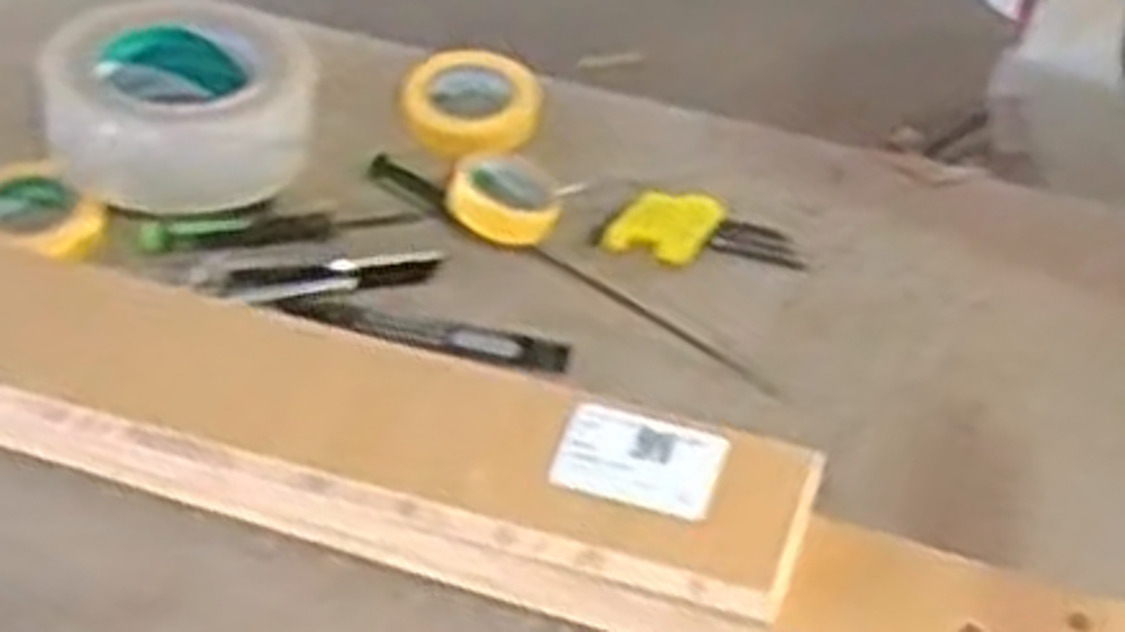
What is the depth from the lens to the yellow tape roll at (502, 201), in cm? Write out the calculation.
Opposite edges: (443, 202), (562, 202)
True size across the view ≈ 5.6 cm
Size in the image = 562 − 443 = 119 px
Focal length ≈ 1820 px
Distance from the camera = focal length × true size ÷ size in the image = 1820 × 5.6 ÷ 119 = 85.6 cm
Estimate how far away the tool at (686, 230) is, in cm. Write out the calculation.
Opposite edges: (591, 238), (799, 252)
True size across the view ≈ 10.1 cm
Size in the image = √((799 − 591)² + (252 − 238)²) = 208 px
Distance from the camera = focal length × true size ÷ size in the image = 1820 × 10.1 ÷ 208 = 88.4 cm
